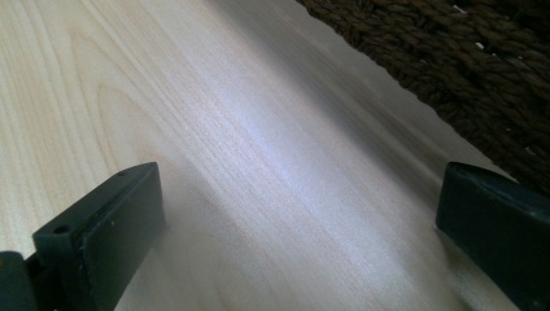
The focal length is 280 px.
- Can you tell how far the basket wall at (467, 71) is from the camera?
- 0.093 meters
- How far is the spot at (402, 90) from me, looking through this camera?
- 0.120 meters
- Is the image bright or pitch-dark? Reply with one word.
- Bright
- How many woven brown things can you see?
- I can see one woven brown thing.
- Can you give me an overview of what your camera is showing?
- I'm looking at a pale surface with a wood-grain pattern and a soft patch of reflected light on it. Something dark brown and woven, like the side of a basket, comes in at the upper right. My dark gripper fingers show at the lower left and right edges, with nothing held between them.
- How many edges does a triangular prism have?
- A triangular prism has nine edges.
